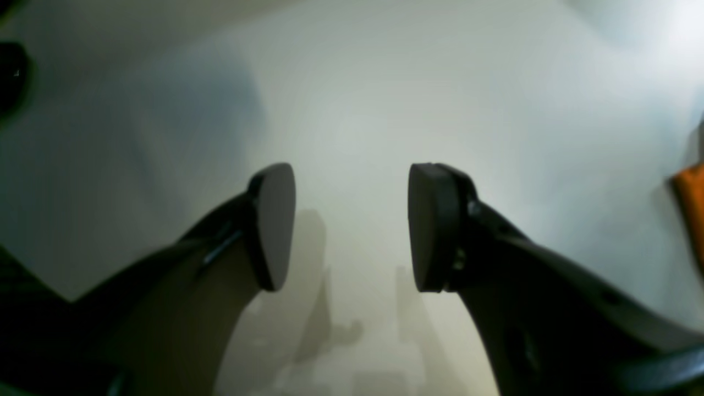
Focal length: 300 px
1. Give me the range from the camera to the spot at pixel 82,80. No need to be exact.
10 inches
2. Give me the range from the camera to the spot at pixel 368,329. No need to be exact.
8 inches
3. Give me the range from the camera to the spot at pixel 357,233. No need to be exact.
9 inches
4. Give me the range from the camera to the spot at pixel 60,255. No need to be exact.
9 inches
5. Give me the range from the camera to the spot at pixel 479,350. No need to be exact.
8 inches
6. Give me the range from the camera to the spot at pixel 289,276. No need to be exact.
9 inches
